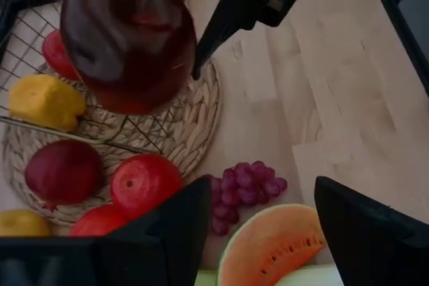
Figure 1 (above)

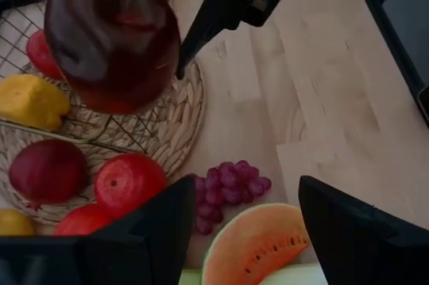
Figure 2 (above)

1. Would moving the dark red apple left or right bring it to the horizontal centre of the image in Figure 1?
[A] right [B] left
[A] right
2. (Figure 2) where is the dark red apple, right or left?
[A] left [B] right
[A] left
